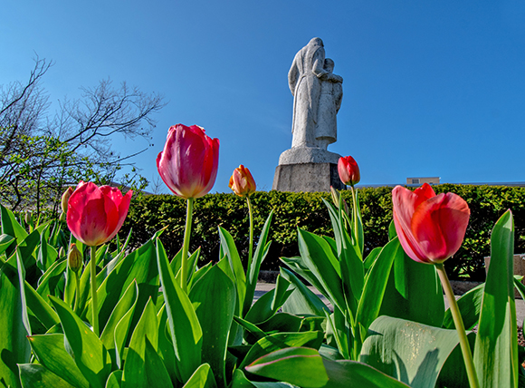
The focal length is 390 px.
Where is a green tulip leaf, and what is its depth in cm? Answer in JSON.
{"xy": [180, 318], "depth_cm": 38.7}
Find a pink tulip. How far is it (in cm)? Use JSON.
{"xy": [429, 223], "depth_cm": 30.2}
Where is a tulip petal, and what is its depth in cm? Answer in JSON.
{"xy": [405, 216], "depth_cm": 31.6}
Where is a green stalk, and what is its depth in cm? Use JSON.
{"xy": [186, 245], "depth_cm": 41.9}
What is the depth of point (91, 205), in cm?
42.5
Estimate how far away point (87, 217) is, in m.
0.427
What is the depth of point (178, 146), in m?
0.418
